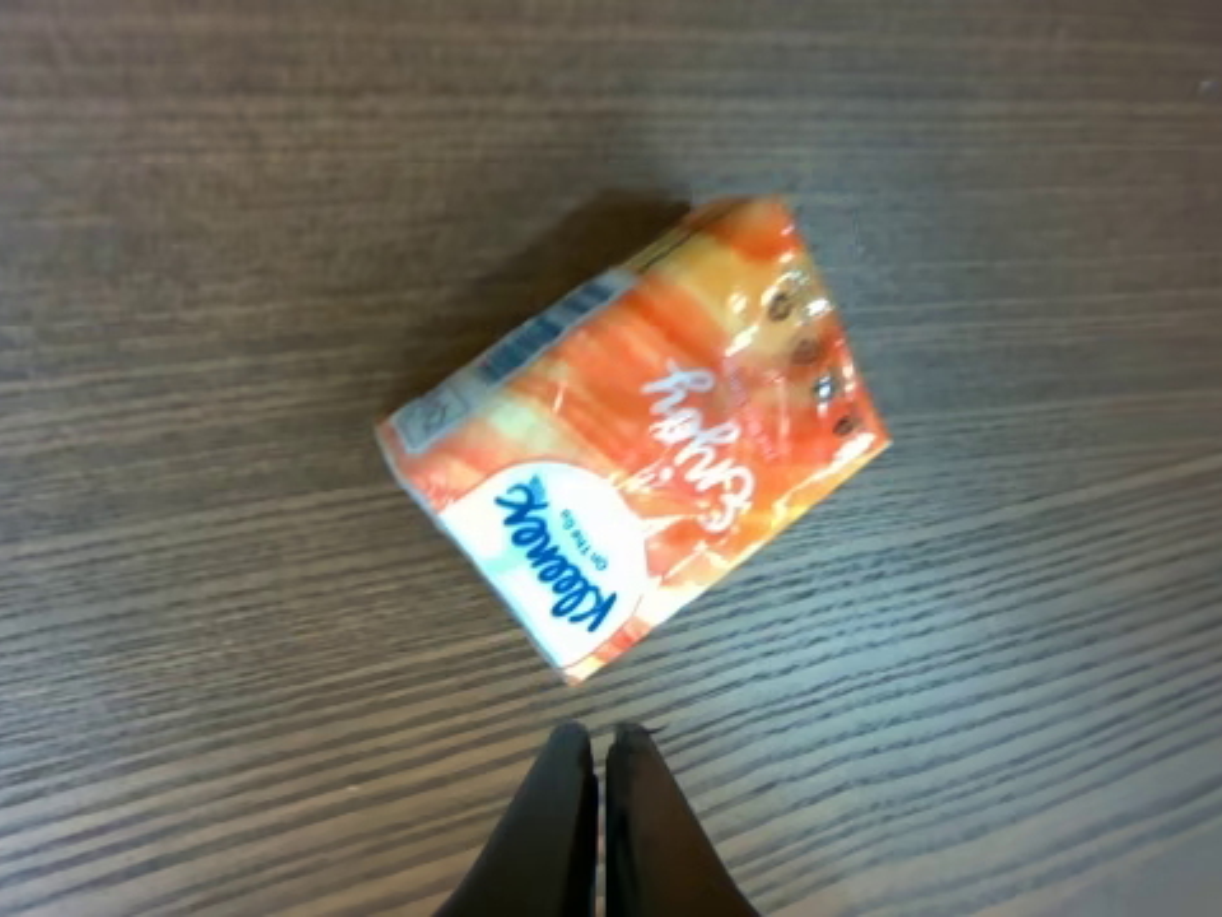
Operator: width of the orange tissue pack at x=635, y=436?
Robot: ~7.2 cm
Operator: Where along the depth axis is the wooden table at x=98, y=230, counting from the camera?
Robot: ~12.3 cm
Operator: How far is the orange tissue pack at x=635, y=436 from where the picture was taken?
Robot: ~13.1 cm
